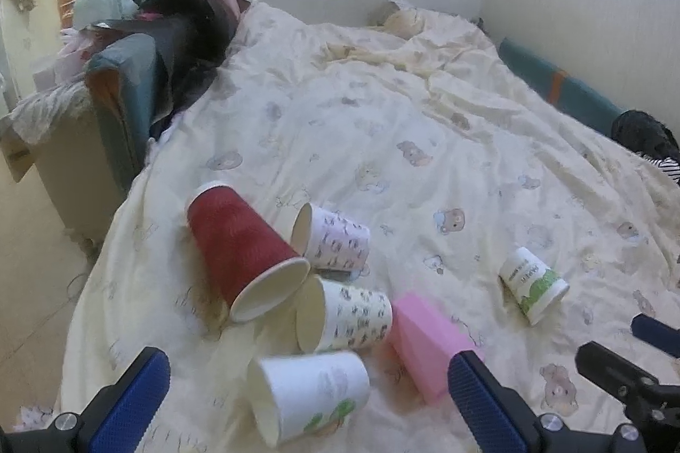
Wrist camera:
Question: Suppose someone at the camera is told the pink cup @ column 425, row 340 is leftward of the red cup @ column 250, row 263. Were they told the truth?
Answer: no

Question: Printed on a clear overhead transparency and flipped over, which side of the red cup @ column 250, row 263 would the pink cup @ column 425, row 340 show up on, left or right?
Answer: left

